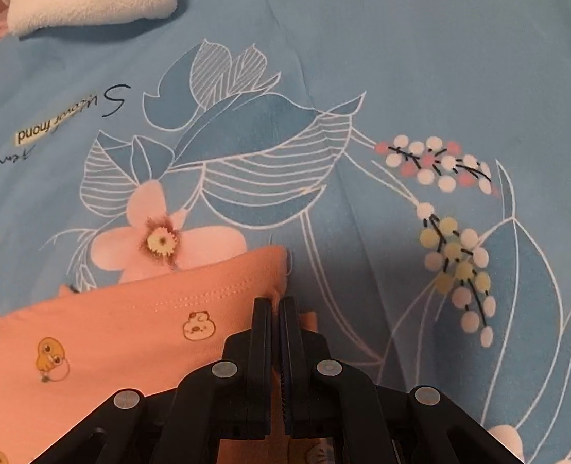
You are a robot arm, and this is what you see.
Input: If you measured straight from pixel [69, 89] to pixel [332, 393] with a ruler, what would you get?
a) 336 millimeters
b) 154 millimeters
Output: a) 336 millimeters
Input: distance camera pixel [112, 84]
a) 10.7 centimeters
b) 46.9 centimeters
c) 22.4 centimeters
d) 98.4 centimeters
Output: c) 22.4 centimeters
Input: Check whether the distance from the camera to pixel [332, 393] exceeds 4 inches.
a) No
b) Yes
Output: a) No
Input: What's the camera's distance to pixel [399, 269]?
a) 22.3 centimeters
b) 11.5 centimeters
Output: b) 11.5 centimeters
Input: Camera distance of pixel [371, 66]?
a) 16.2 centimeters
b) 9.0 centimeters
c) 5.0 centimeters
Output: a) 16.2 centimeters
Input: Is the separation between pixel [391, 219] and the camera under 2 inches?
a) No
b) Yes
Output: a) No
